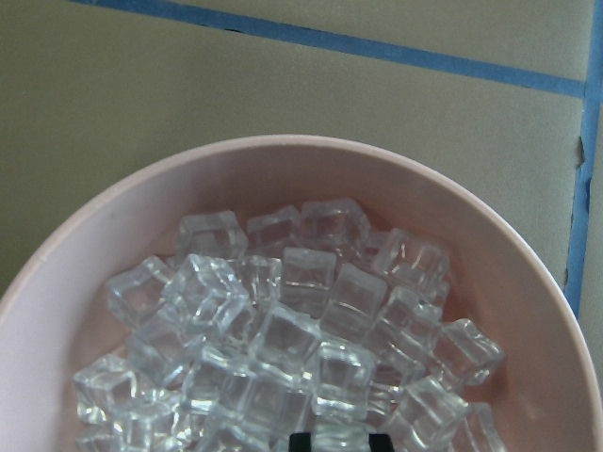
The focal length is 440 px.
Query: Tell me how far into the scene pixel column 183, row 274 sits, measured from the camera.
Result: 16.9 cm
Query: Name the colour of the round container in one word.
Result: Pink
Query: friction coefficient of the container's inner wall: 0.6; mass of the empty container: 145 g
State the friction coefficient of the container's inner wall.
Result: The friction coefficient of the container's inner wall is 0.6.
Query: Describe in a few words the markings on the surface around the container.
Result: Straight blue lines that meet
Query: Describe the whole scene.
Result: A round pale pink bowl holds a pile of clear, ice-like cubes. It rests on a dull beige-grey surface crossed by strips of blue tape. The dark tips of what looks like a gripper show at the bottom edge, over the cubes.
